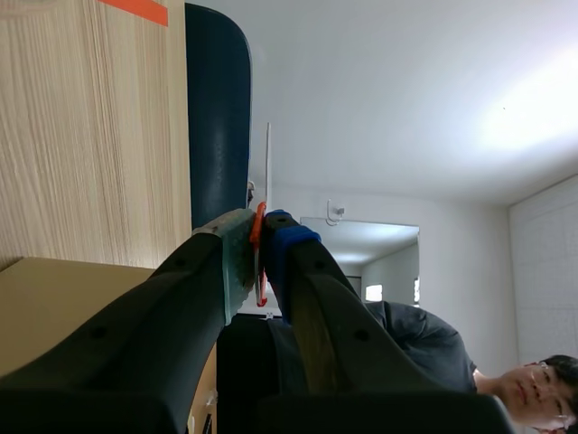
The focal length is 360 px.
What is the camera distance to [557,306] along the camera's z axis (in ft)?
6.812

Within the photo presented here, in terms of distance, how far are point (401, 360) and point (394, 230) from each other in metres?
2.745

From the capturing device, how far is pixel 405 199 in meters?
2.712

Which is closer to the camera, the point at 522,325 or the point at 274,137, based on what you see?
the point at 274,137

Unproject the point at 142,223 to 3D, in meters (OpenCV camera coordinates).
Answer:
(-0.168, 0.010, 0.389)

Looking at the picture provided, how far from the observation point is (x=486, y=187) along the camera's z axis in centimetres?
236.6

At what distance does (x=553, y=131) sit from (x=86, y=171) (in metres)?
1.993

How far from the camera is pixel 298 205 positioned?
2.785m

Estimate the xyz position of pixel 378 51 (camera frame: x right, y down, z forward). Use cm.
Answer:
(31.5, -60.9, 131.4)

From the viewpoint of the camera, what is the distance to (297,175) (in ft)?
8.357

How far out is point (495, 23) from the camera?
3.715 ft

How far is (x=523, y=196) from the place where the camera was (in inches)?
95.62

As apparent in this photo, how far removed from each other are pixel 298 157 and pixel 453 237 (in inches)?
52.21

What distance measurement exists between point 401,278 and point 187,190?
8.387ft

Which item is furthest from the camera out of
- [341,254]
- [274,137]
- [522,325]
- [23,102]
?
[341,254]

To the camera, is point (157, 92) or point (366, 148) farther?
point (366, 148)

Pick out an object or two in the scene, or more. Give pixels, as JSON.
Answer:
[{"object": "paddle", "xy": [266, 162]}]

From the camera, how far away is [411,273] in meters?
2.684
